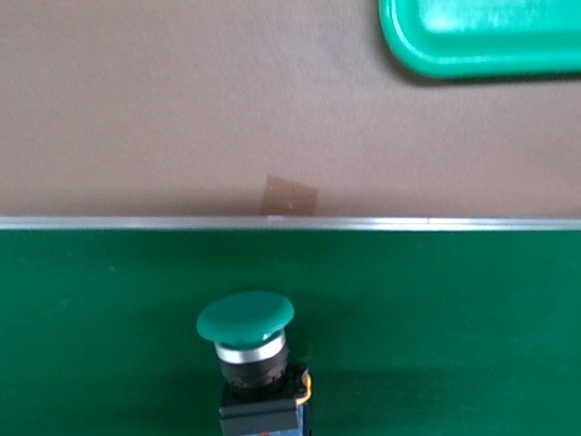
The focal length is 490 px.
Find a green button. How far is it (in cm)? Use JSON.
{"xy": [242, 321], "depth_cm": 19.1}
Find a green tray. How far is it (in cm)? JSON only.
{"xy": [448, 29], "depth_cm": 24.5}
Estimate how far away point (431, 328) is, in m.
0.22
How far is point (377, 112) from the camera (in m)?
0.26
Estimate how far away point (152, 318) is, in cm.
21.1
